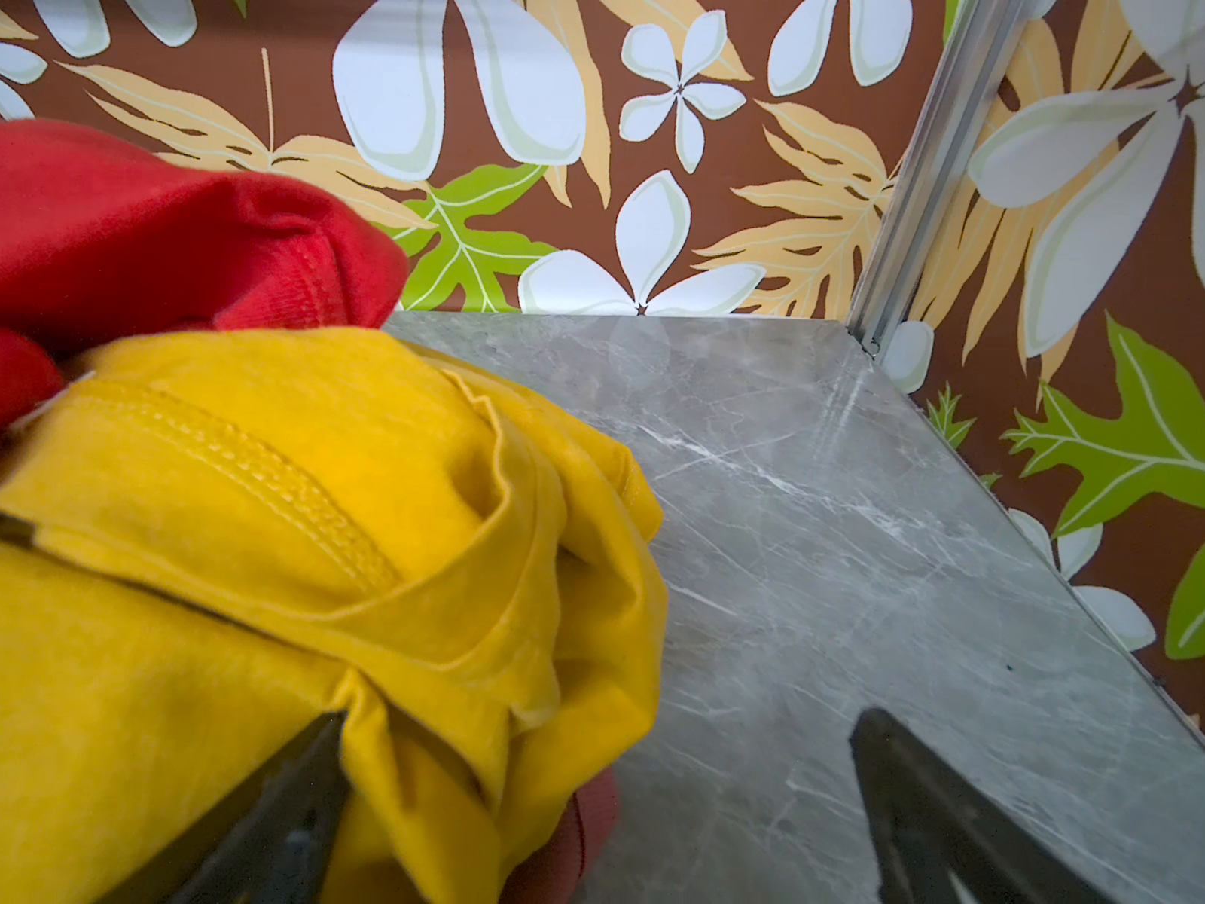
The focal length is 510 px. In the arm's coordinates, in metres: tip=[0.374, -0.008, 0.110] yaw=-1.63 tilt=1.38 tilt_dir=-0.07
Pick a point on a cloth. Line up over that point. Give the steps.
Cloth: at (406, 529)
Where the gripper would land: (580, 893)
Offset right in the image ≈ -0.029 m
Offset up in the image ≈ 0.009 m
Image right, in the arm's axes = (cos(yaw), sin(yaw)) = (cos(-1.63), sin(-1.63)) = (-0.059, -0.998)
Image up, in the arm's axes = (-sin(yaw), cos(yaw)) = (0.998, -0.059)
Move = offset right × image right + offset up × image up = -0.029 × (-0.059, -0.998) + 0.009 × (0.998, -0.059) = (0.011, 0.028) m
Target = tip + move = (0.374, -0.008) + (0.011, 0.028) = (0.385, 0.020) m
Length of the move = √(0.011² + 0.028²) = 0.030 m
Lined up to begin with (within 0.02 m)? 0.030 ≥ 0.02, so no
